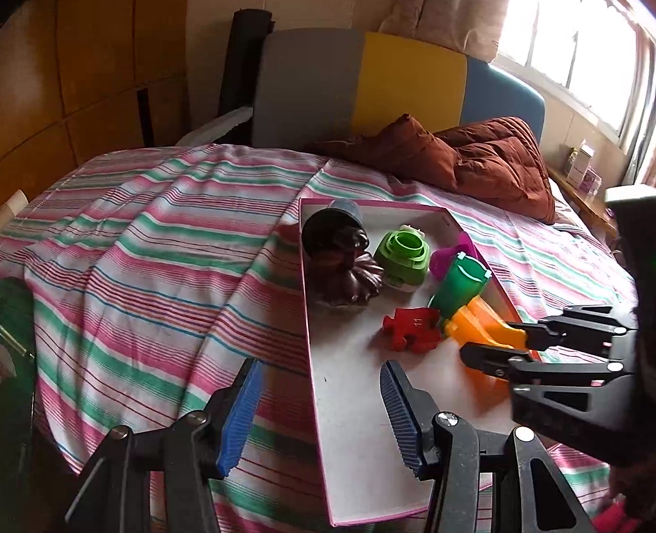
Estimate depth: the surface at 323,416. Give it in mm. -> about 161 mm
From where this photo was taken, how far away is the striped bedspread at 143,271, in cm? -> about 24.8 cm
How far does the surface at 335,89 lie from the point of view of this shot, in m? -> about 0.836 m
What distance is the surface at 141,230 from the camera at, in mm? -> about 288 mm
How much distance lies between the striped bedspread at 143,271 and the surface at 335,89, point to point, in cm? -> about 89.5 cm
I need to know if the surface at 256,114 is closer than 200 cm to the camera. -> yes
